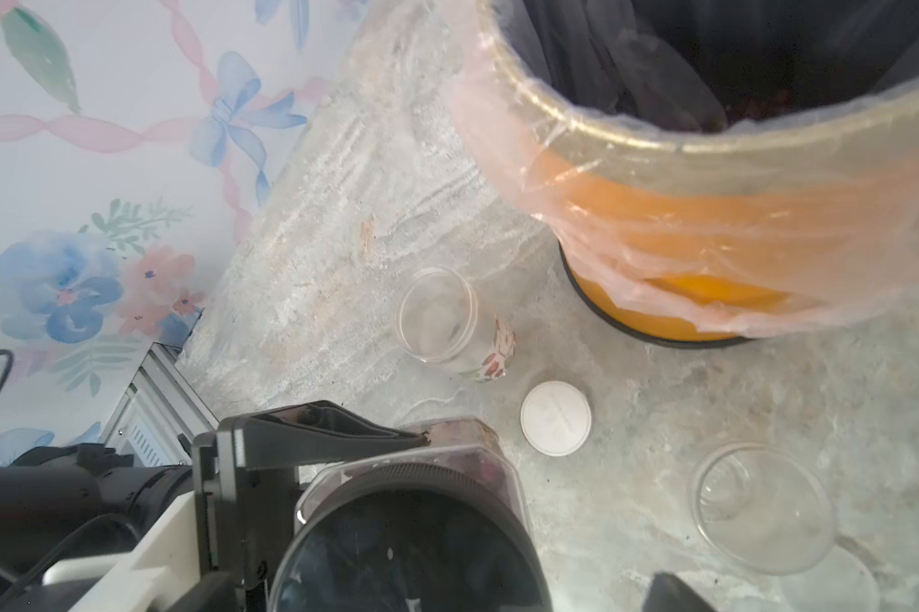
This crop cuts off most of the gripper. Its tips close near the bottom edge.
Figure out the distance from the fingertips to the translucent lid. No need to be exact.
Answer: About 36 centimeters.
